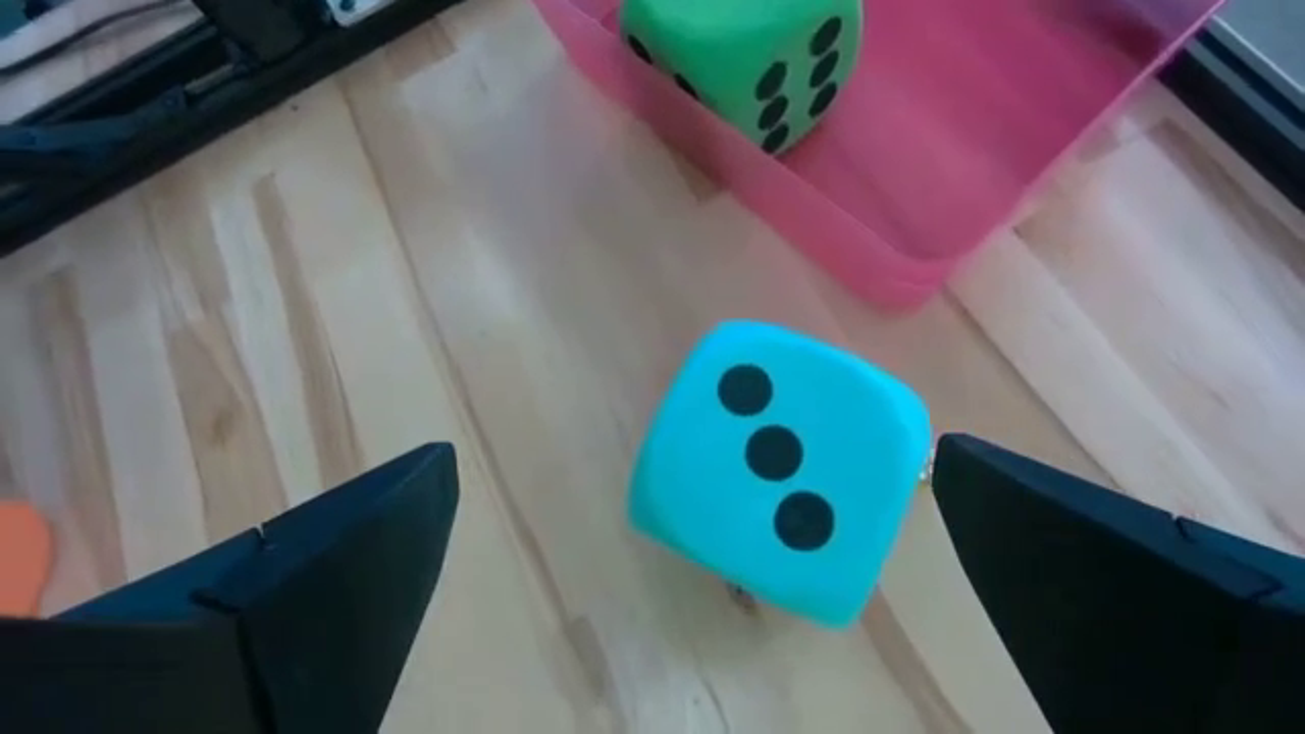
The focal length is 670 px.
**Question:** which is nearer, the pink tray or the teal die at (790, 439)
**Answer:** The teal die.

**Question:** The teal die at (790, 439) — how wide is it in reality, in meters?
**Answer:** 0.078 metres.

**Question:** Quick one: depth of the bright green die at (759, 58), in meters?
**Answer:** 0.255 metres.

